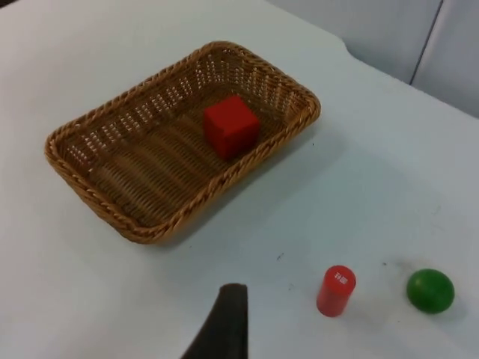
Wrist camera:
Straight-line distance, the red cylinder at (338, 284) to the red cube at (230, 123), in inches? 8.7
the depth at the woven wicker basket at (135, 157), in inches? 22.0
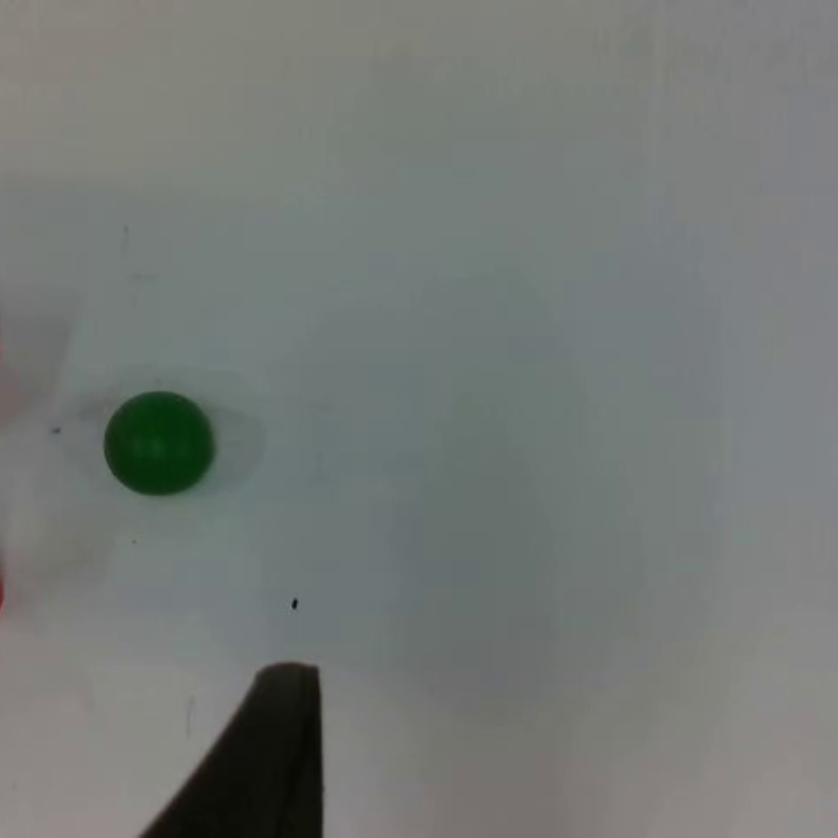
the depth at the green ball at (156, 435), in inches? 16.5
